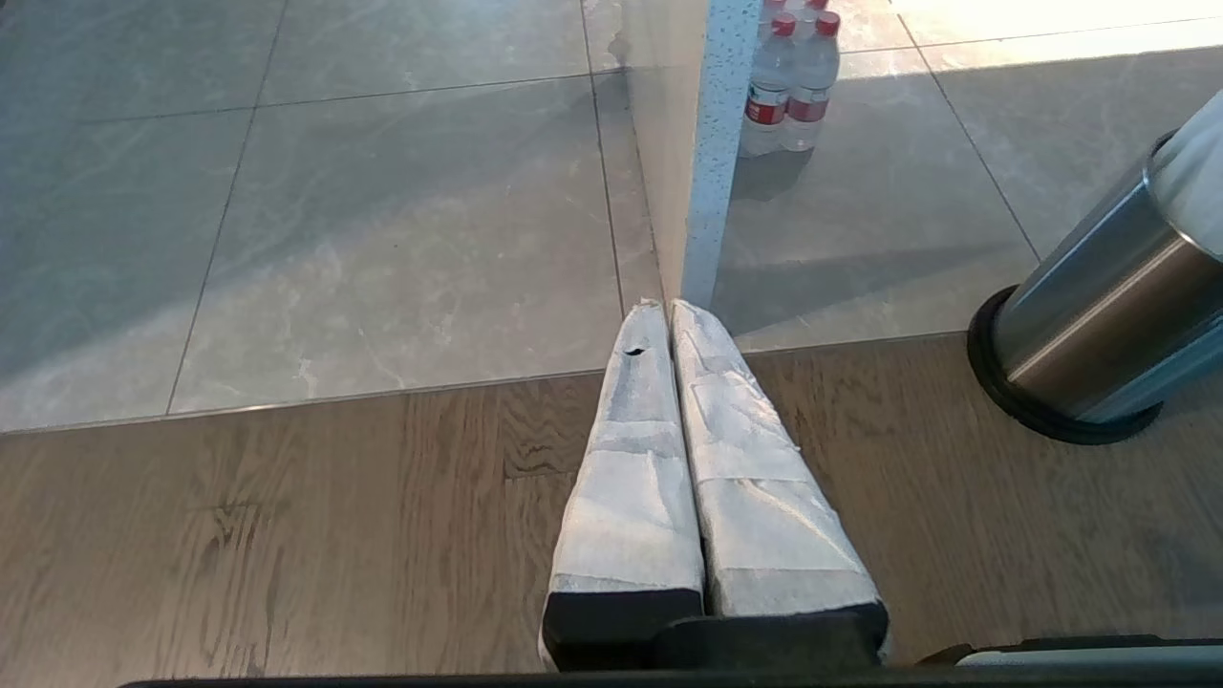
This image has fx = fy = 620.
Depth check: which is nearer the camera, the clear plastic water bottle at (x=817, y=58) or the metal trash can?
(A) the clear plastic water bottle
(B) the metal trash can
B
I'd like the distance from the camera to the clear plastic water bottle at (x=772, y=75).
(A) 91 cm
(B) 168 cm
A
